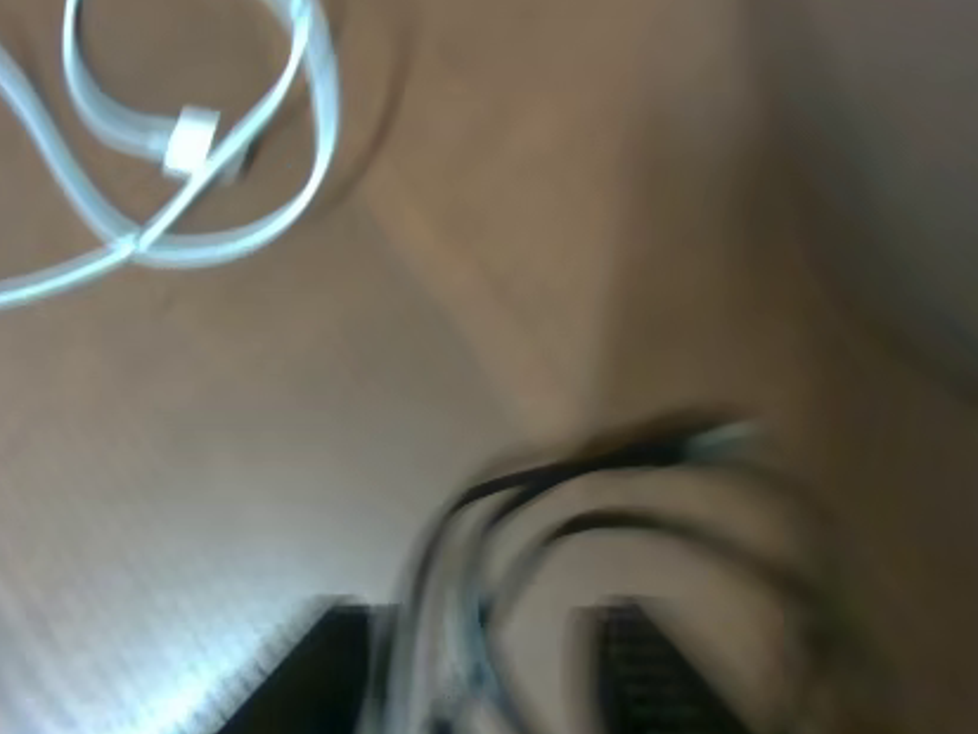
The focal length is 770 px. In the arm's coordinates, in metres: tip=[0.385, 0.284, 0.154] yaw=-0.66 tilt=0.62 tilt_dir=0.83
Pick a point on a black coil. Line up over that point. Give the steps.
Black coil: at (642, 451)
Where the gripper would land: (452, 548)
Error right in the picture ≈ 0.066 m
Error up in the picture ≈ 0.034 m
Picture right, in the arm's axes = (cos(yaw), sin(yaw)) = (cos(-0.66), sin(-0.66)) = (0.790, -0.613)
Picture up, in the arm's axes = (-sin(yaw), cos(yaw)) = (0.613, 0.790)
Move = error right × picture right + error up × picture up = 0.066 × (0.790, -0.613) + 0.034 × (0.613, 0.790) = (0.073, -0.014) m
Goal = tip + move = (0.385, 0.284) + (0.073, -0.014) = (0.458, 0.270) m
Length of the move = √(0.073² + (-0.014)²) = 0.074 m
Lined up to begin with (within 0.02 m)? 0.074 ≥ 0.02, so no
